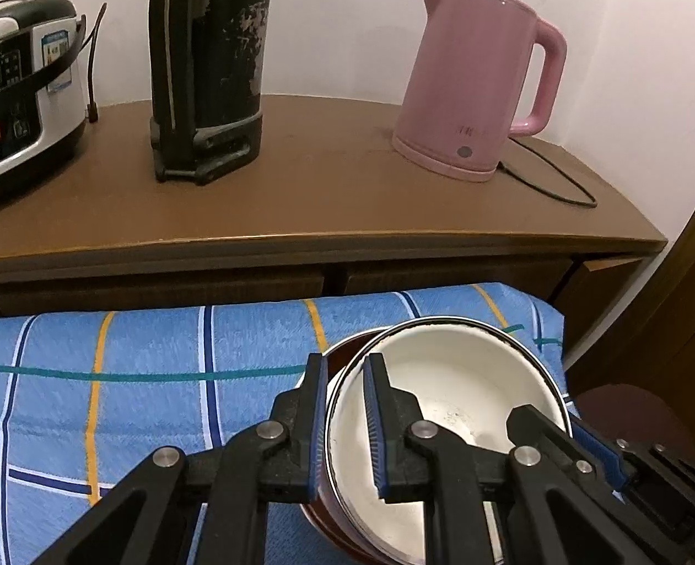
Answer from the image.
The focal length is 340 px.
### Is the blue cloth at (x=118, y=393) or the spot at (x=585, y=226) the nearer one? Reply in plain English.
The blue cloth at (x=118, y=393) is closer to the camera.

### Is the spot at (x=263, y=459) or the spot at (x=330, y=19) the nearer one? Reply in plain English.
The spot at (x=263, y=459) is closer to the camera.

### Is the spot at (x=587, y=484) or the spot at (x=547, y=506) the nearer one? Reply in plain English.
The spot at (x=547, y=506) is closer to the camera.

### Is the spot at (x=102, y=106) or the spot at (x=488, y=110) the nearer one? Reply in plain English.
The spot at (x=488, y=110) is closer to the camera.

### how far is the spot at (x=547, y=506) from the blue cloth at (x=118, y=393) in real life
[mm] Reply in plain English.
The distance is about 223 mm.

